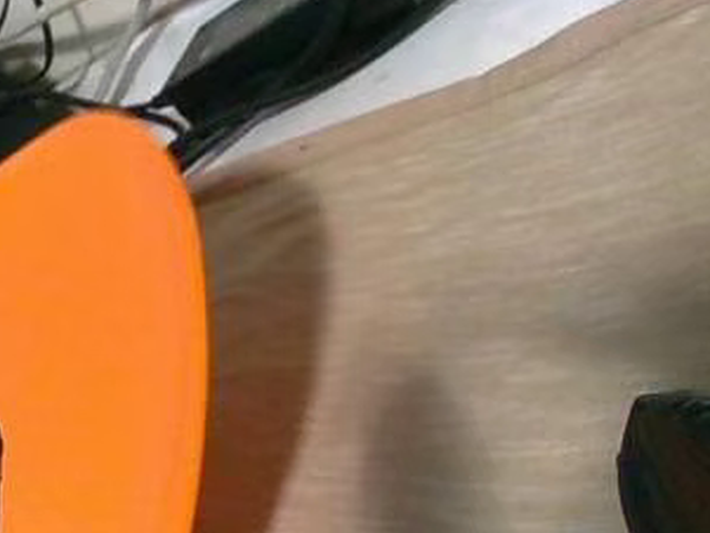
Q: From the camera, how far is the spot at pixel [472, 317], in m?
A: About 0.214 m
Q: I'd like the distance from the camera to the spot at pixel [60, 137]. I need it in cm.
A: About 26.6 cm
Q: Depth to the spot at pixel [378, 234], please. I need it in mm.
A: About 269 mm
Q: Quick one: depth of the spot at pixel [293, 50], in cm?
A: About 40.0 cm
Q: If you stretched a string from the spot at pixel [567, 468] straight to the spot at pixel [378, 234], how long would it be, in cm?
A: About 11.7 cm
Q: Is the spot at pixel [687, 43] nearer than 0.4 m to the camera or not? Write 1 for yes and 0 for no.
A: 1
